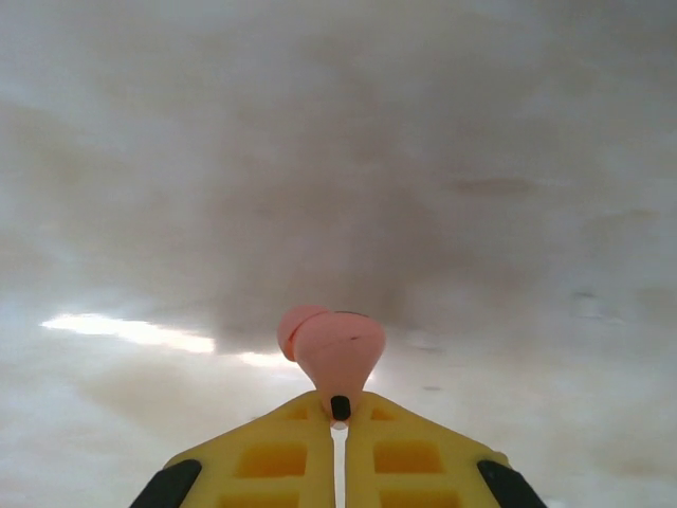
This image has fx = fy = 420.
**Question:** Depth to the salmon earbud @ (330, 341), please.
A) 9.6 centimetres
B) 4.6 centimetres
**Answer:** A

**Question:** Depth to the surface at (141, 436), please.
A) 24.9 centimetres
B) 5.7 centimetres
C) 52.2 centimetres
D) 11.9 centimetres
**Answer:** D

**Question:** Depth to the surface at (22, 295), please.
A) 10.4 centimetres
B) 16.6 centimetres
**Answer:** A

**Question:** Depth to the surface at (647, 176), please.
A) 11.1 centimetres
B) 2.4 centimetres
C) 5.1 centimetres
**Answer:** A

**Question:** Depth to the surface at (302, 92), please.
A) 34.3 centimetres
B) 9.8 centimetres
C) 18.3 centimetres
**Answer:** B

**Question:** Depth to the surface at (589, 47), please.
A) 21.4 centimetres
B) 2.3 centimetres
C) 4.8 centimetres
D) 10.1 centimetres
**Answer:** D

